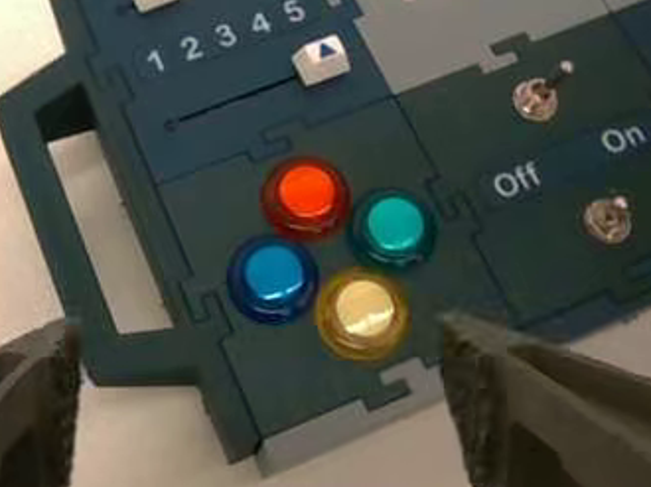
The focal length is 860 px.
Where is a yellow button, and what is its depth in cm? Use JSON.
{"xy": [360, 310], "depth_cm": 29.7}
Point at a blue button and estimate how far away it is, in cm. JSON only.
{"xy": [277, 280], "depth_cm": 30.2}
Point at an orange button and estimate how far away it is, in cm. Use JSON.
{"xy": [302, 198], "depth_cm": 30.8}
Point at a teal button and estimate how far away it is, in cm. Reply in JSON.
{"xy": [393, 229], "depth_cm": 30.3}
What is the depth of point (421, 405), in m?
0.29
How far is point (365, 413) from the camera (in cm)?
29.1
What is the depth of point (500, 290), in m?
0.30
